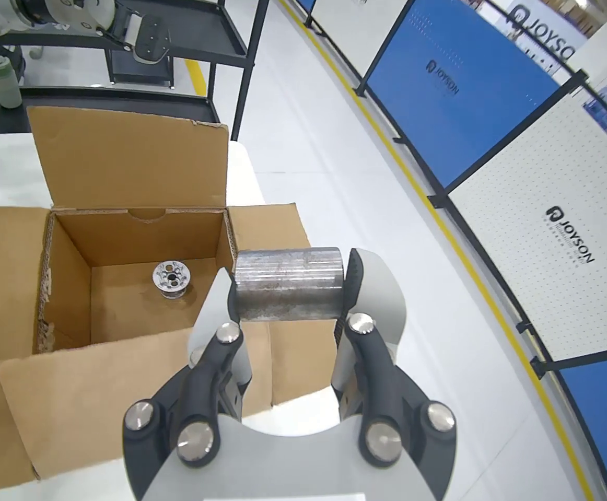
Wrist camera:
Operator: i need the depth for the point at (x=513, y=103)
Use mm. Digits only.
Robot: 1665
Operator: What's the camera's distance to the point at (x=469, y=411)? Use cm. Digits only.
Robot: 126.0
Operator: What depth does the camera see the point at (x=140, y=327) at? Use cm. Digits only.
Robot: 40.6
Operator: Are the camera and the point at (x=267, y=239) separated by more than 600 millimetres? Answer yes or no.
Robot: No.
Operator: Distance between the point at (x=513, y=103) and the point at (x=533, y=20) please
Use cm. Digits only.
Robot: 55.4
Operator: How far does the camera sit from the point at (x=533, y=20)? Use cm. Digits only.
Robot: 150.5
